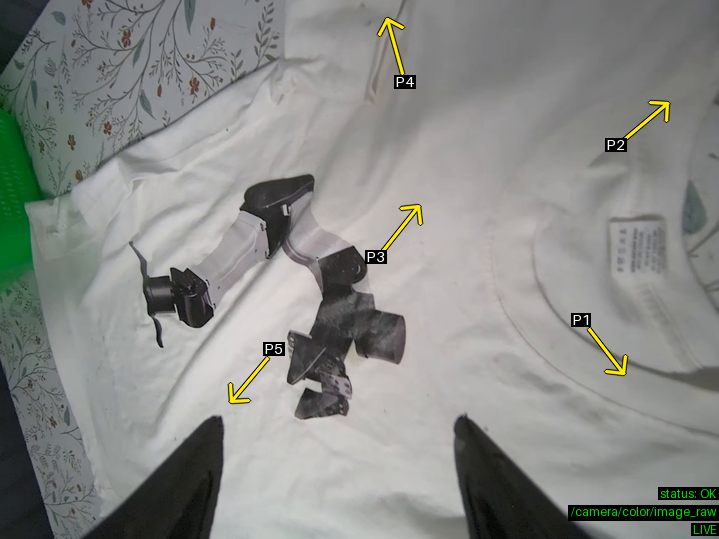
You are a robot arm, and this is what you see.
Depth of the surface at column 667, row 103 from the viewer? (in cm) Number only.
16.4
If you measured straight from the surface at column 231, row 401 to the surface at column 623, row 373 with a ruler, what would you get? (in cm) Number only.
31.4
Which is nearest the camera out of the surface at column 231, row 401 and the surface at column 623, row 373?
surface at column 623, row 373
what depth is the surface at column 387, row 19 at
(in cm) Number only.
20.2
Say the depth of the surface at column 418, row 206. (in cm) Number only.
21.3
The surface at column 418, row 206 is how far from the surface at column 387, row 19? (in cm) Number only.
11.9
